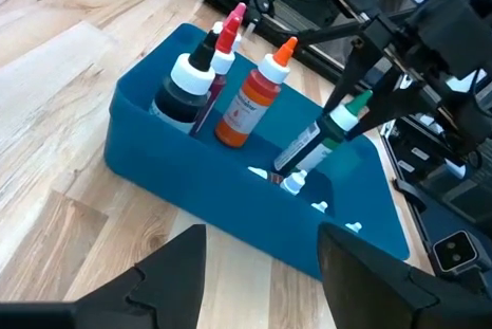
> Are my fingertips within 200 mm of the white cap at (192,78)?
Yes
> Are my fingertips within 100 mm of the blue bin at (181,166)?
No
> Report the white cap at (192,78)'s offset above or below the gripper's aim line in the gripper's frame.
Up by 42 mm
